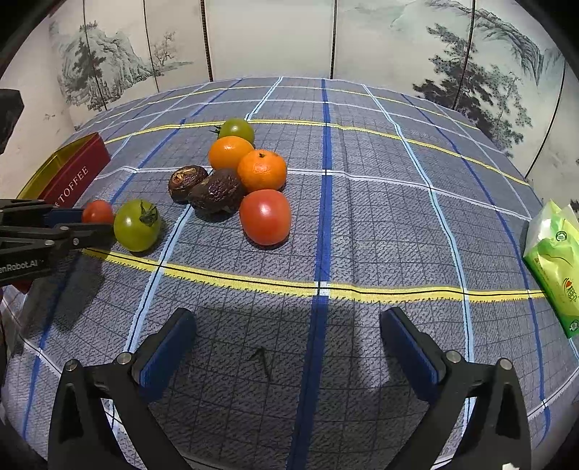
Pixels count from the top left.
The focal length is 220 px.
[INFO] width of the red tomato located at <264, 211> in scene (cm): 3.0
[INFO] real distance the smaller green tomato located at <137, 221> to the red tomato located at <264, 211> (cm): 8.5
